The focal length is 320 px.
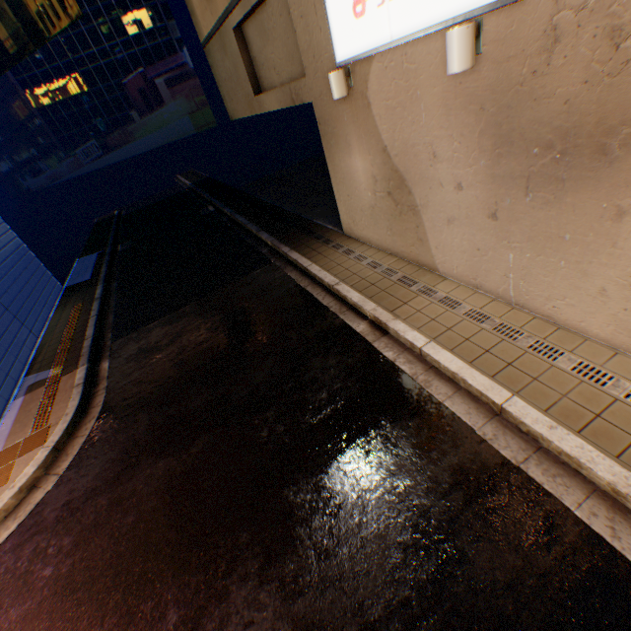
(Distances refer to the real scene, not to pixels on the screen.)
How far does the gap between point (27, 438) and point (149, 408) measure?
233 cm

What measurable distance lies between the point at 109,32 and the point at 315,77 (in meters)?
111

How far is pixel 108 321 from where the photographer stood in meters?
9.40

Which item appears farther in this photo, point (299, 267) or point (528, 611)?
point (299, 267)

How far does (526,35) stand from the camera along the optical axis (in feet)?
10.6

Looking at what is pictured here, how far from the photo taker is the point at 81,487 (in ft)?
16.1

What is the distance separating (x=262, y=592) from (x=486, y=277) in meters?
5.28

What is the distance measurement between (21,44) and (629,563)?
36830 millimetres

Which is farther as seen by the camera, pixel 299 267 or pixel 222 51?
pixel 222 51

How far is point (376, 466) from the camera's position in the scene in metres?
3.90

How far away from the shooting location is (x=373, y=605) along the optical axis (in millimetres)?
2918

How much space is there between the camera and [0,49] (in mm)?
22906

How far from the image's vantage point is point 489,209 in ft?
15.1

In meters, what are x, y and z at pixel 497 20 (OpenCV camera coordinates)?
(1.95, -3.17, 3.39)

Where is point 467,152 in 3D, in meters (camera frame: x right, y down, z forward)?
(2.15, -2.31, 4.46)

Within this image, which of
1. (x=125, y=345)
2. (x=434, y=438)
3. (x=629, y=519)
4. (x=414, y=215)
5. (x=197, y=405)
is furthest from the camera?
(x=125, y=345)

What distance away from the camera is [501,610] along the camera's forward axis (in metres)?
2.67

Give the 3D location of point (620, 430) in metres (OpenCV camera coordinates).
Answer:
(3.17, 1.19, 3.28)

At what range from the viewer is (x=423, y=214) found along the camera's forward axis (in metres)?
5.86

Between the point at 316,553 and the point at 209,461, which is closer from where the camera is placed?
the point at 316,553

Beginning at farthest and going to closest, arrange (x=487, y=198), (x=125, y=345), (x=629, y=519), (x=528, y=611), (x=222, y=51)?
(x=222, y=51)
(x=125, y=345)
(x=487, y=198)
(x=629, y=519)
(x=528, y=611)

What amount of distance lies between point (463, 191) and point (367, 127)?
244 centimetres

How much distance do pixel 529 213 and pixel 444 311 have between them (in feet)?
6.26
